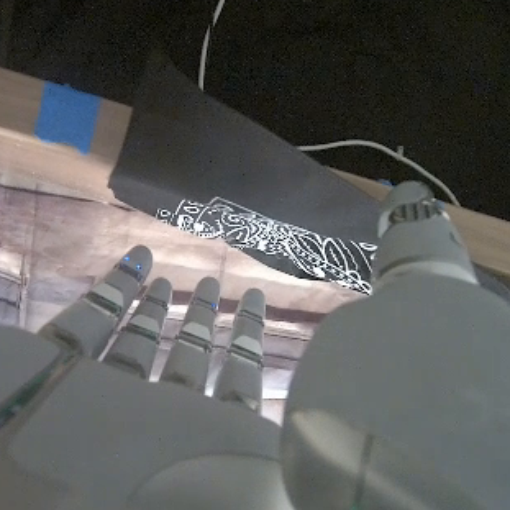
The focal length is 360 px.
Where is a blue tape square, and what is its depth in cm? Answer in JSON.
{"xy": [69, 115], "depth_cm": 15.9}
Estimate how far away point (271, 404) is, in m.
0.943
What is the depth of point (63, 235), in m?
0.885
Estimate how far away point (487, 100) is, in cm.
86.5
